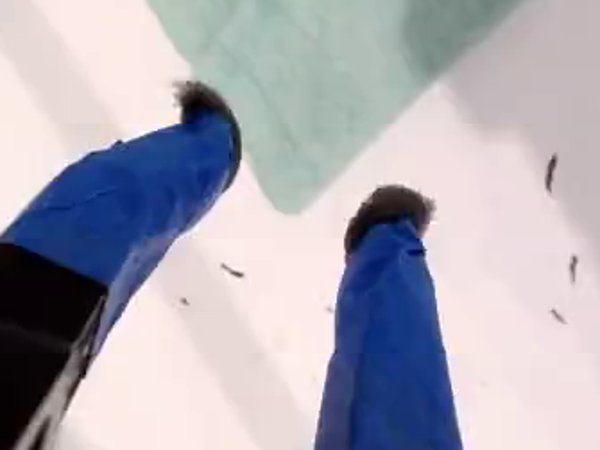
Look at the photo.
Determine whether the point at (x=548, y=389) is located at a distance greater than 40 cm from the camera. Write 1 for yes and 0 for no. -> 0
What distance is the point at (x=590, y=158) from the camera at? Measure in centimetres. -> That's 23.3 cm.
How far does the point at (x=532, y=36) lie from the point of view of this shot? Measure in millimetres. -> 235 mm.
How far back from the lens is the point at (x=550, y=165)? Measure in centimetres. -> It's 24.1 cm away.
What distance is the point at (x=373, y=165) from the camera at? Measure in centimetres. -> It's about 27.7 cm away.
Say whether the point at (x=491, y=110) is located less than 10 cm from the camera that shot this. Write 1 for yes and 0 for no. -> 0
